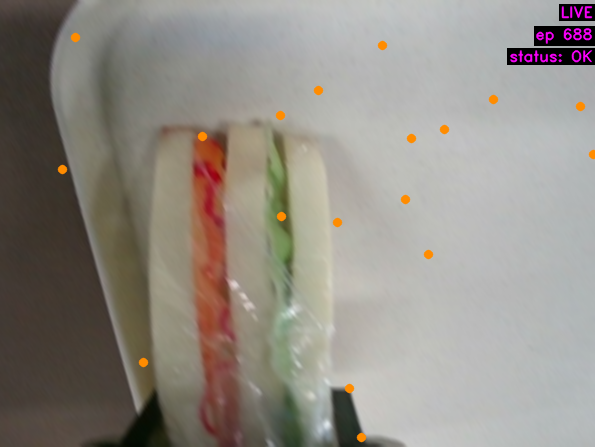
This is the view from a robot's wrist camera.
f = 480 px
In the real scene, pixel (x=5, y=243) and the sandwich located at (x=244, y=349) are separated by 101 millimeters, point to point.
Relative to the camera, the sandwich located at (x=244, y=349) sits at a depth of 117 millimeters.
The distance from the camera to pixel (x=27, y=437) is 197 millimeters.
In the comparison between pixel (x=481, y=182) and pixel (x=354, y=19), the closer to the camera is pixel (x=354, y=19).
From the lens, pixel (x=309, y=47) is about 145 millimeters away.
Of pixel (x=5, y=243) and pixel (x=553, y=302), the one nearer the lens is pixel (x=5, y=243).
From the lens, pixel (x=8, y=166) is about 153 millimeters away.
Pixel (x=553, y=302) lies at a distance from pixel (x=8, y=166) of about 204 millimeters.
